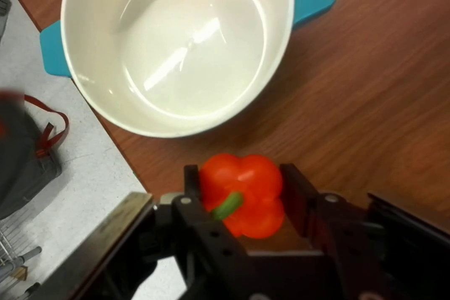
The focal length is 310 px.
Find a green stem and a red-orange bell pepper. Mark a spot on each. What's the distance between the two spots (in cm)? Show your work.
Green stem: at (233, 201), depth ~ 15.0 cm
Red-orange bell pepper: at (241, 180), depth ~ 15.6 cm
Difference in the image plane ~ 1.1 cm
Depth difference = 15.6 - 15.0 = 0.6 cm
Straight-line distance = sqrt(difference in the image plane**2 + depth difference**2) = sqrt(1.1**2 + 0.6**2) = 1.3 cm
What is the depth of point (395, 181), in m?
0.191
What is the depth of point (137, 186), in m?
0.999
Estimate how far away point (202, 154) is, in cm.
21.9
